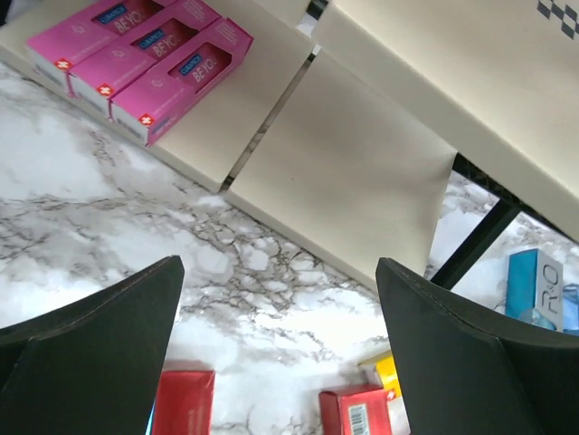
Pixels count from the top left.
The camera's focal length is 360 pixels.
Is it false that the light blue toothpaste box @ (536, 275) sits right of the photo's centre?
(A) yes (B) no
B
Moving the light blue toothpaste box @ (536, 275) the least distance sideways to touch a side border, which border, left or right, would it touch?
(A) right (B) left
A
